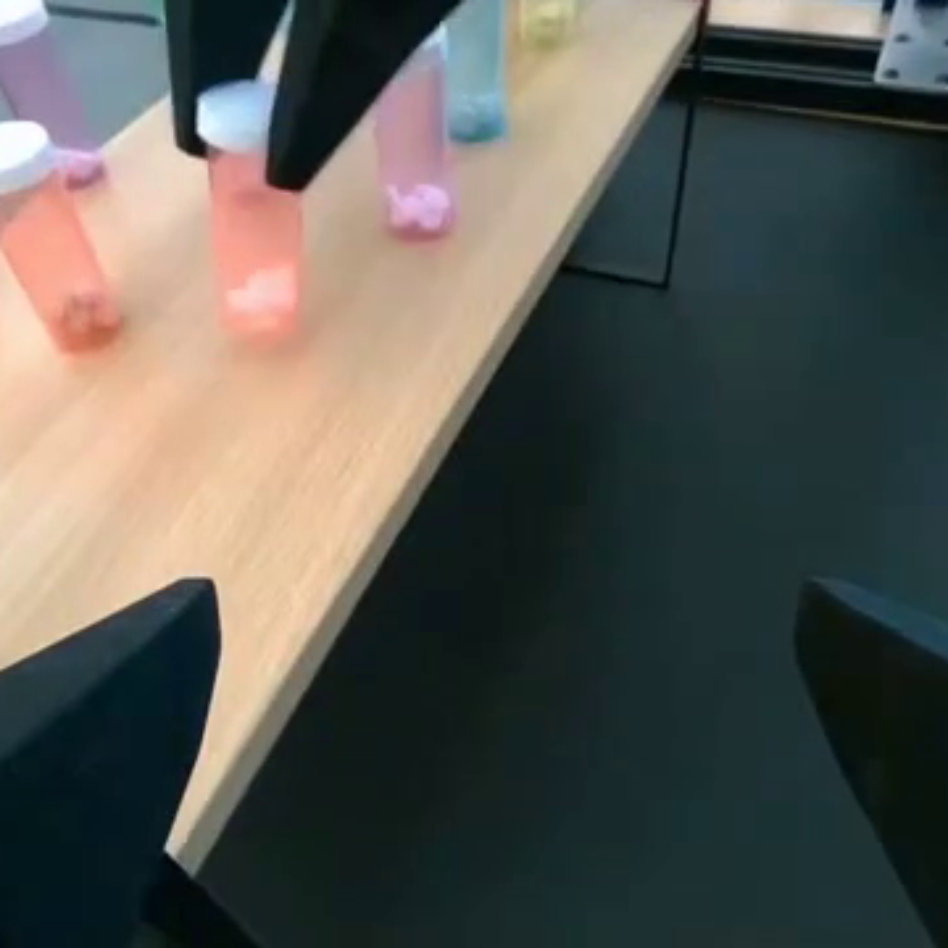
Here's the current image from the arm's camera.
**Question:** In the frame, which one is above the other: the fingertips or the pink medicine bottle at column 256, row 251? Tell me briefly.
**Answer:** The pink medicine bottle at column 256, row 251 appears above the fingertips in the frame.

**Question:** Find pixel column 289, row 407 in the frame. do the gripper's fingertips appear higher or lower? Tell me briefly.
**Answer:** In the frame, the gripper's fingertips appear lower than pixel column 289, row 407.

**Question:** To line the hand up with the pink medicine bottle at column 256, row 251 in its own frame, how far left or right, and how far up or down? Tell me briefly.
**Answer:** Shift 5.4 centimetres to the left and 3.6 centimetres up.

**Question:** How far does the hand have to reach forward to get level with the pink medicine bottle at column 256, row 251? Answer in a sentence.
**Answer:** The axial distance from the jaws to the pink medicine bottle at column 256, row 251 is 12.8 centimetres.

